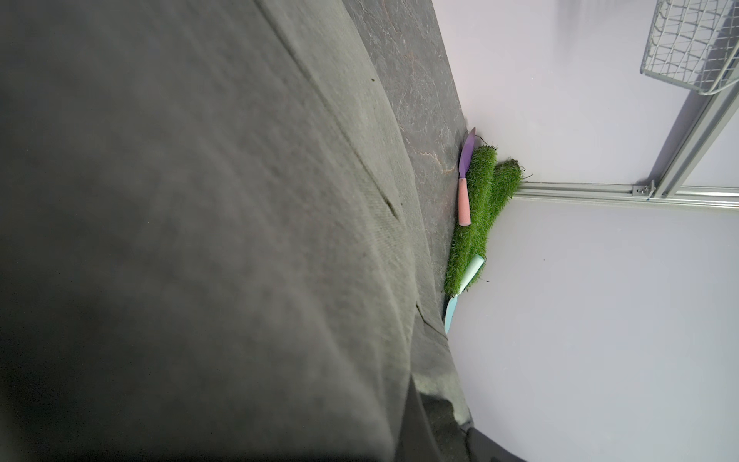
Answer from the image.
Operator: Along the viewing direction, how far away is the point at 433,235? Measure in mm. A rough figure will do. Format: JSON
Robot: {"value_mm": 519}
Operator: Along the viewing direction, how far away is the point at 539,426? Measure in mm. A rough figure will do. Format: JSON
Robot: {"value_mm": 571}
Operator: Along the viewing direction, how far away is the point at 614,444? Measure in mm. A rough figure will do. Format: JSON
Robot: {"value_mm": 508}
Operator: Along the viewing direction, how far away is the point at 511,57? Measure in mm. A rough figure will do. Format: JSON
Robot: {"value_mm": 456}
